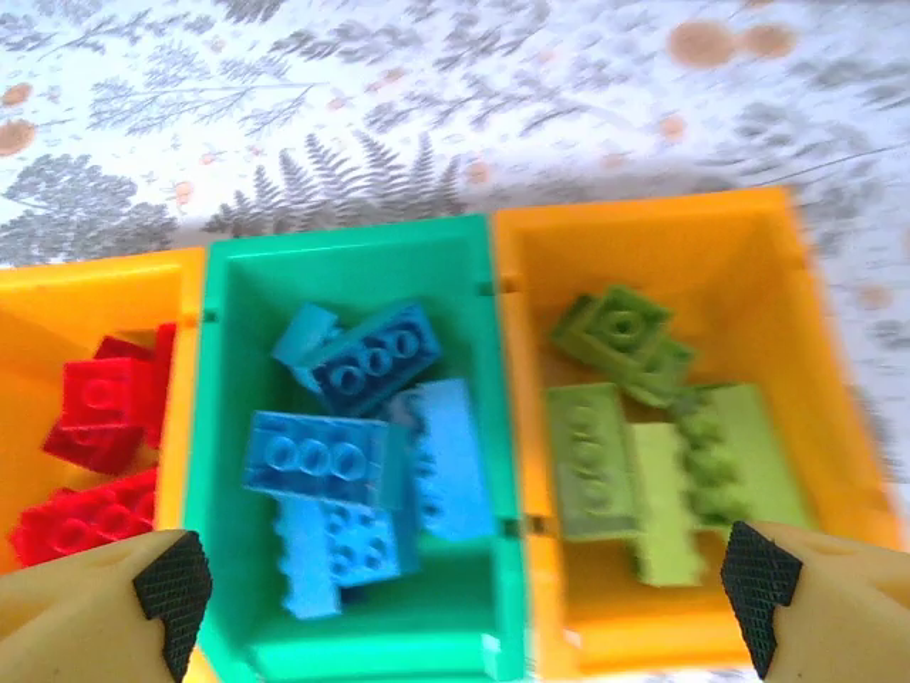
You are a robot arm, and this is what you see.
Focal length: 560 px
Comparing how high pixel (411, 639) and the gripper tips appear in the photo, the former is lower.
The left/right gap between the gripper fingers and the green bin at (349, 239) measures 4.6 cm to the left.
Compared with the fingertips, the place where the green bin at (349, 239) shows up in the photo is higher.
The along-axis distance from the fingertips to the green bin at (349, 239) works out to 15.8 cm.
